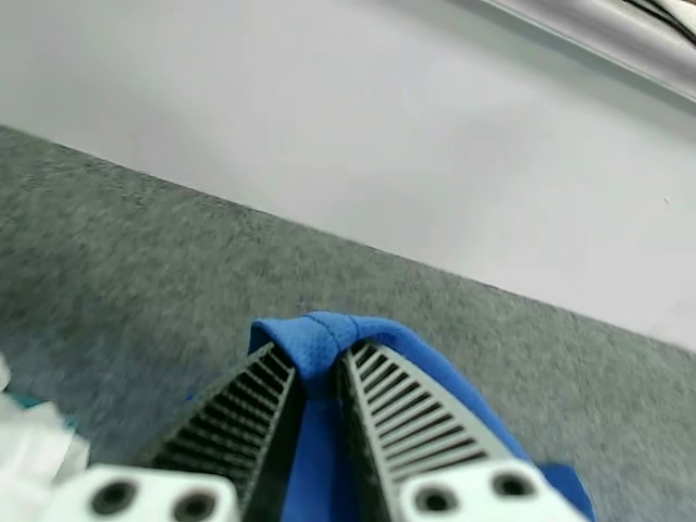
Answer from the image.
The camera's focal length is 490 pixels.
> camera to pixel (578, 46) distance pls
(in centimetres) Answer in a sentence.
Along the camera's viewing axis, pixel (578, 46) is 33 centimetres out.
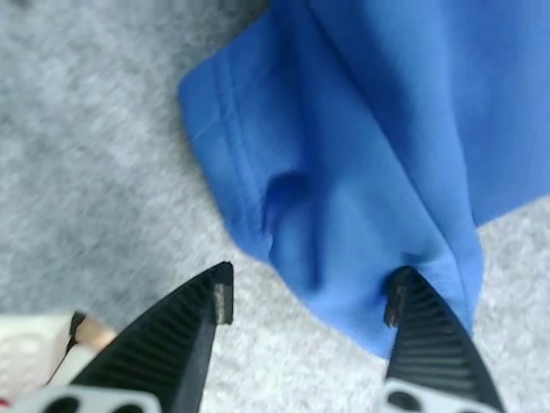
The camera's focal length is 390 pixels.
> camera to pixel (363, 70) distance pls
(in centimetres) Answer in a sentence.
Along the camera's viewing axis, pixel (363, 70) is 11 centimetres out.
